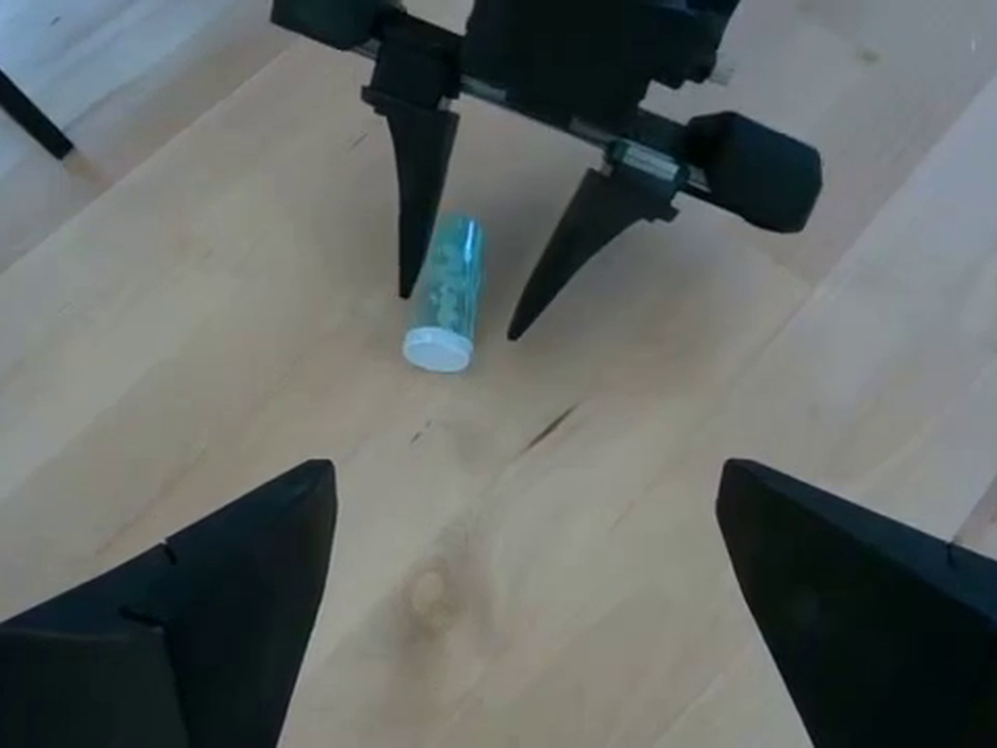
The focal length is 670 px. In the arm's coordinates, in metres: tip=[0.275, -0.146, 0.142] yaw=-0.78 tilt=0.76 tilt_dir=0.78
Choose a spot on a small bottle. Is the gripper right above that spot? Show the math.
Small bottle: at (441, 335)
Going straight down, the gripper lands at: (487, 594)
Error right in the picture ≈ -0.018 m
Error up in the picture ≈ 0.095 m
Picture right, in the arm's axes = (cos(yaw), sin(yaw)) = (cos(-0.78), sin(-0.78)) = (0.711, -0.703)
Picture up, in the arm's axes = (-sin(yaw), cos(yaw)) = (0.703, 0.711)
Move = error right × picture right + error up × picture up = -0.018 × (0.711, -0.703) + 0.095 × (0.703, 0.711) = (0.054, 0.080) m
Goal = tip + move = (0.275, -0.146) + (0.054, 0.080) = (0.329, -0.066) m
Length of the move = √(0.054² + 0.080²) = 0.097 m
Lined up (within 0.02 m)? 0.097 ≥ 0.02, so no
